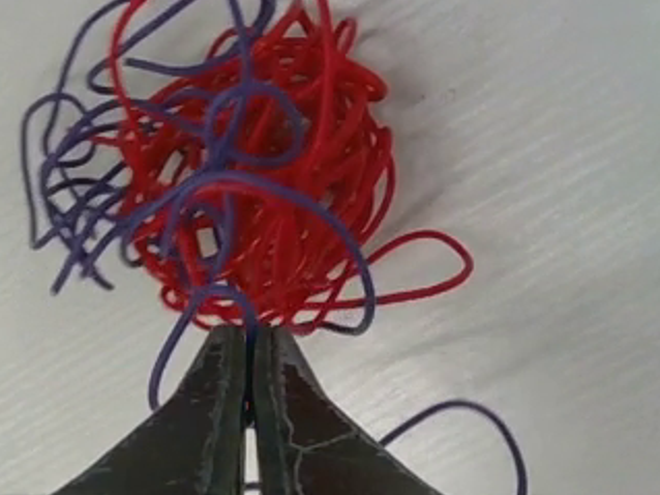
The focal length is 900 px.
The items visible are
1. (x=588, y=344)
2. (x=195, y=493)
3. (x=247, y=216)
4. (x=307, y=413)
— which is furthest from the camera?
(x=588, y=344)

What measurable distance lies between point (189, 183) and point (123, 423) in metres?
0.09

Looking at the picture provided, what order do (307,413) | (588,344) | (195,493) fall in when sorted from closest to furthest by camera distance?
(195,493)
(307,413)
(588,344)

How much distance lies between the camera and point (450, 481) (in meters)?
0.23

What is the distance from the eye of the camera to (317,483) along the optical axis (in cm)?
8.1

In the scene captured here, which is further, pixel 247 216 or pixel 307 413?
pixel 247 216

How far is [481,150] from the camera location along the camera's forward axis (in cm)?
21.2

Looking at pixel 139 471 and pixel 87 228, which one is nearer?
pixel 139 471

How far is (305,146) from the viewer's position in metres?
0.19

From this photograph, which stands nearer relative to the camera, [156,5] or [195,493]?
[195,493]

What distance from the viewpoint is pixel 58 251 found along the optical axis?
24.4 cm

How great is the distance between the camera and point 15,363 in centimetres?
25.5

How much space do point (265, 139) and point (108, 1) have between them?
2.52 inches

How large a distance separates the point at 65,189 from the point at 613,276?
0.14m

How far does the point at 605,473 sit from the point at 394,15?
0.396 feet

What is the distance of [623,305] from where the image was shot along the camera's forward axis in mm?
212

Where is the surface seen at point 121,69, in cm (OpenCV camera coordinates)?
(-5.4, -4.6, 22.7)

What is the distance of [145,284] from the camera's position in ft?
0.79

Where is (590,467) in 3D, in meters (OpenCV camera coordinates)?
(0.063, 0.053, 0.222)

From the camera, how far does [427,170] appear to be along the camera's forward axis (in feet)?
0.71

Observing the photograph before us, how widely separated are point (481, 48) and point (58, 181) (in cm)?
11.4

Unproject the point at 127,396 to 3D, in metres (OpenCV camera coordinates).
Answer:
(-0.057, 0.042, 0.249)

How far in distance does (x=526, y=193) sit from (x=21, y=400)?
0.507 ft
